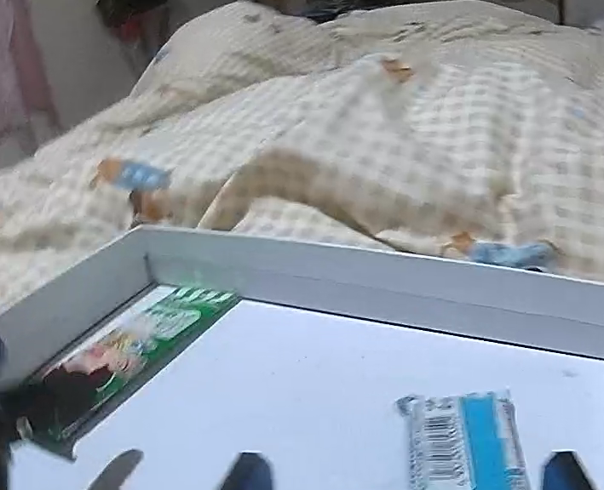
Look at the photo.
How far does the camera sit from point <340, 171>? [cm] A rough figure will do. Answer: 31cm
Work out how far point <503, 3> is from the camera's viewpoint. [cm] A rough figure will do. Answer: 222cm
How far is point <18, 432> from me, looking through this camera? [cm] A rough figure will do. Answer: 13cm
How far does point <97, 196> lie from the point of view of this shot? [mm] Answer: 362mm
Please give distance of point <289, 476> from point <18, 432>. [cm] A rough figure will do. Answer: 9cm
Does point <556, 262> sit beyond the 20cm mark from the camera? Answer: yes
